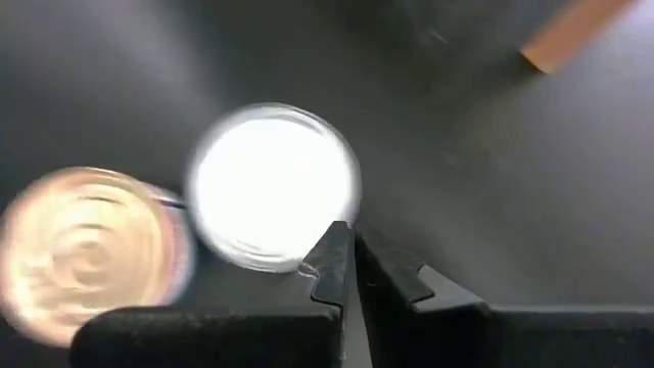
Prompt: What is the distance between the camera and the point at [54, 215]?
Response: 17.4 centimeters

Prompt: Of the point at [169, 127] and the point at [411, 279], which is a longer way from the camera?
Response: the point at [169, 127]

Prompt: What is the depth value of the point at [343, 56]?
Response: 21.7 centimeters

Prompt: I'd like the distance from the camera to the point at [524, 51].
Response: 20.1 centimeters

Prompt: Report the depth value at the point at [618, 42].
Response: 20.6 centimeters

